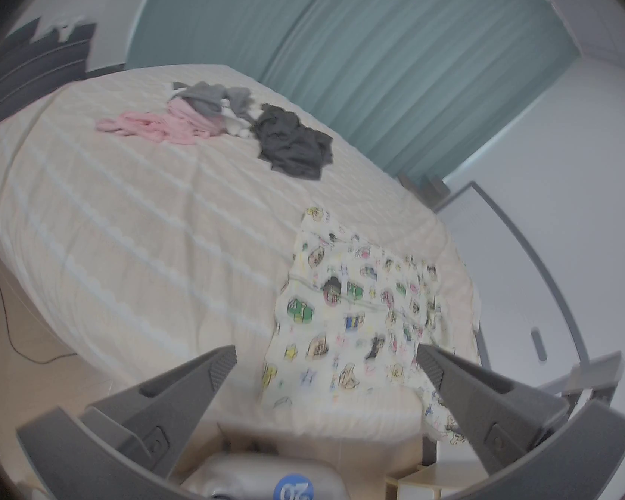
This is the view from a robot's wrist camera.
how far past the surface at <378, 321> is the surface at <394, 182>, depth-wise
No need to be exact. The surface at <394, 182> sits 87cm further back.
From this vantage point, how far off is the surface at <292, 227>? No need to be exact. That's 42cm.
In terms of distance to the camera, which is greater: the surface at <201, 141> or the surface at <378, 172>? I'd go with the surface at <378, 172>.
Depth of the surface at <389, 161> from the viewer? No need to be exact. 155cm, roughly.
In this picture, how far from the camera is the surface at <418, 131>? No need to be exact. Close to 130cm.
